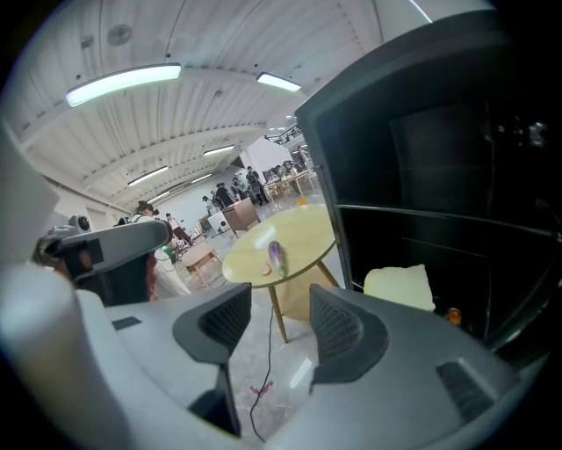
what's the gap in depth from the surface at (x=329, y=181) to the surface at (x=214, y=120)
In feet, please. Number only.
7.8
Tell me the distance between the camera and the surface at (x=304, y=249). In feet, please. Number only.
1.4
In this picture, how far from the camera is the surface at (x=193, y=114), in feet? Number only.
6.5
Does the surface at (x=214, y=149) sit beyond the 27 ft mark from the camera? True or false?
False.
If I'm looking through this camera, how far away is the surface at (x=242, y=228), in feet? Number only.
9.8
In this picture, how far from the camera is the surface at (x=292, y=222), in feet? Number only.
2.2
